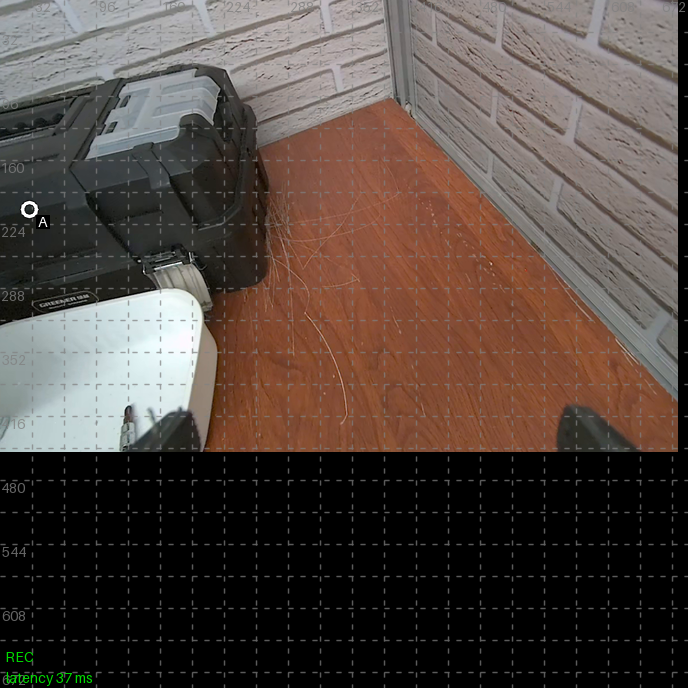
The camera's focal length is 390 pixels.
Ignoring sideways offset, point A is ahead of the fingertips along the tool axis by 220 mm.
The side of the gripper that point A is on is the left.
